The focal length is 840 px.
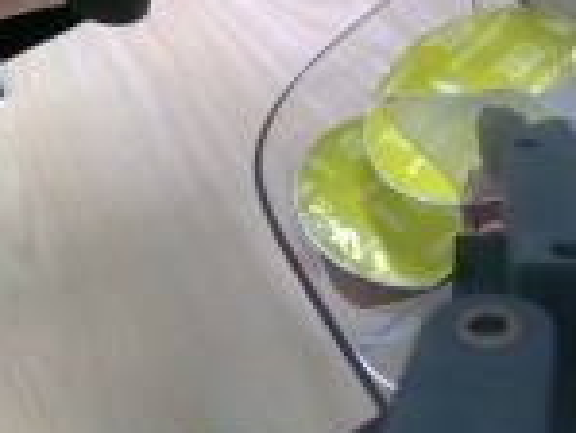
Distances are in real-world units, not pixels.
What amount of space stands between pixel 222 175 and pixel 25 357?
97 millimetres

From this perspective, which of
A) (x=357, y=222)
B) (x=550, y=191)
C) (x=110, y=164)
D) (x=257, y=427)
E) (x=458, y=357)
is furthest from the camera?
(x=110, y=164)

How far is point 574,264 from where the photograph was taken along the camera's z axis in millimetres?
77

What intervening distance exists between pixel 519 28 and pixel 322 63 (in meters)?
0.224

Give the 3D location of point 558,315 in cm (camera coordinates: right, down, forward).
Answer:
(2.6, 1.0, 7.8)

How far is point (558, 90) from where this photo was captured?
123 mm

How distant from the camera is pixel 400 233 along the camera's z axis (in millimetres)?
186

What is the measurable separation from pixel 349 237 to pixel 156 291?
0.159 metres

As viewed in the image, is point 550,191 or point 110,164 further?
point 110,164

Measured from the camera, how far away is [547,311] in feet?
0.257

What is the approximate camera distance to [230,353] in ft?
0.989

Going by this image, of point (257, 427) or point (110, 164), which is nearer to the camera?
point (257, 427)

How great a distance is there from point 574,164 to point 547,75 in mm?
75

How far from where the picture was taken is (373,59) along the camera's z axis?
0.385 m

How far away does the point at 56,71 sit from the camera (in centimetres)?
46.6

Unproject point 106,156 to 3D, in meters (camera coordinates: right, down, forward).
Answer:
(-0.077, -0.028, 0.401)

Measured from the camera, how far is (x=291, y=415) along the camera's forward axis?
0.276 metres

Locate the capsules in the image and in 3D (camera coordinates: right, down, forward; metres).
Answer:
(454, 114), at (0.026, -0.016, 0.132)
